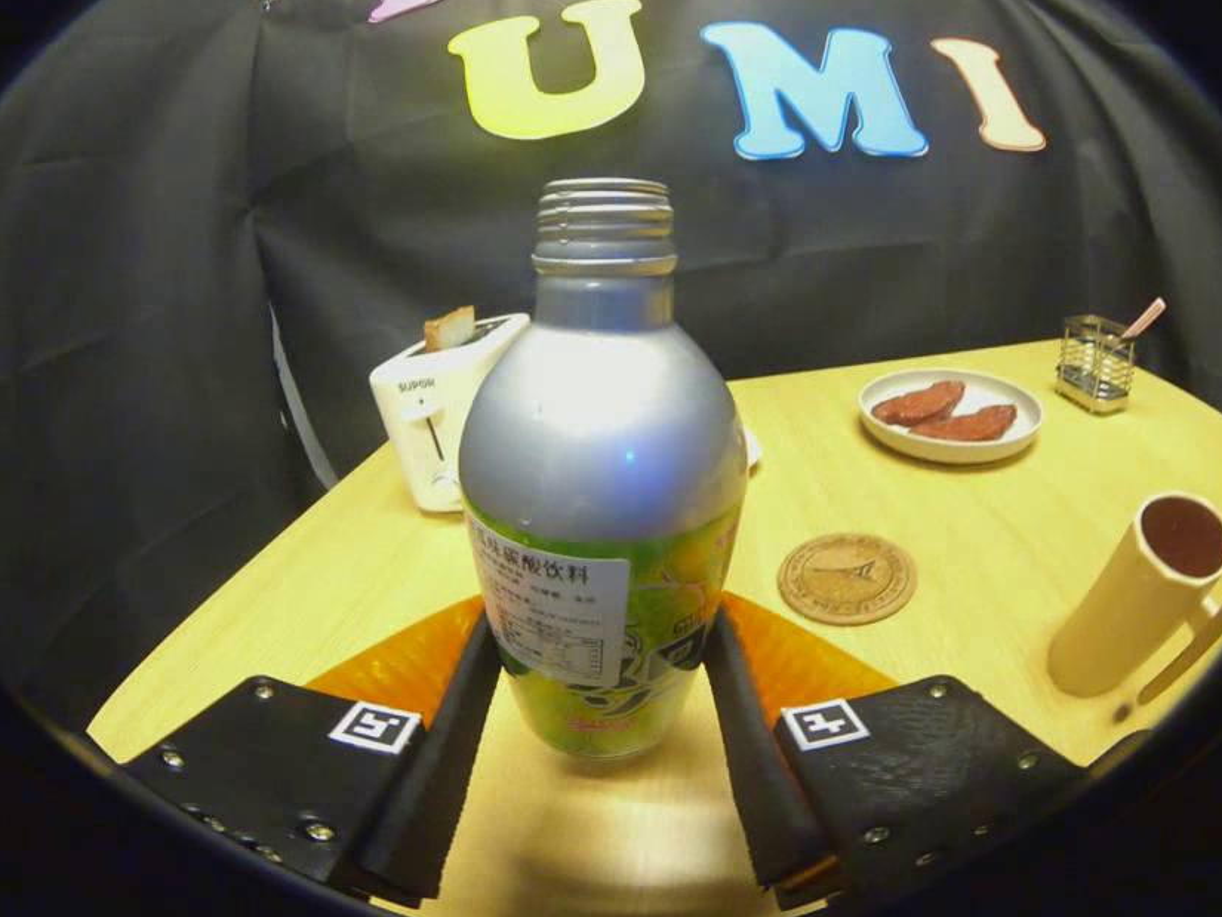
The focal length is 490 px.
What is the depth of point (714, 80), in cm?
54.2
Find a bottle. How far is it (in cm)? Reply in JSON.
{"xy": [602, 477], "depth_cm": 8.2}
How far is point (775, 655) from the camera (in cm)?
10.1
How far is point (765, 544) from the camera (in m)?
0.319
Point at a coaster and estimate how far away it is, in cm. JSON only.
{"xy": [846, 578], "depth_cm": 25.8}
